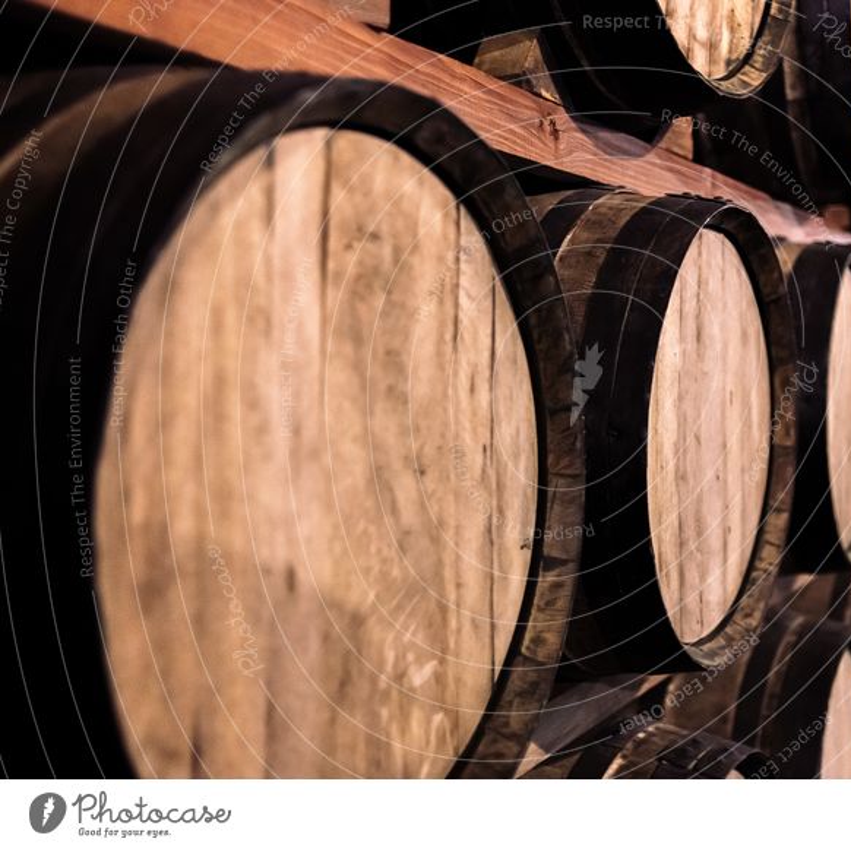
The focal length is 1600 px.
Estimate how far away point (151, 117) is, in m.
1.313
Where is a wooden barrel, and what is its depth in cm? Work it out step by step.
Position in the image: (677, 423)
Endpoints: (668, 199), (682, 664)
Span in the image = sqrt((682 - 668)^2 + (664 - 199)^2) = 465 px
Physical span ≈ 59.0 cm
Distance from the camera = focal length * physical span / span in the image = 1600 * 59.0 / 465 = 203.0 cm
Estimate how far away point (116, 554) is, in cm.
126.5
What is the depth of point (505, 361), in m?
1.723
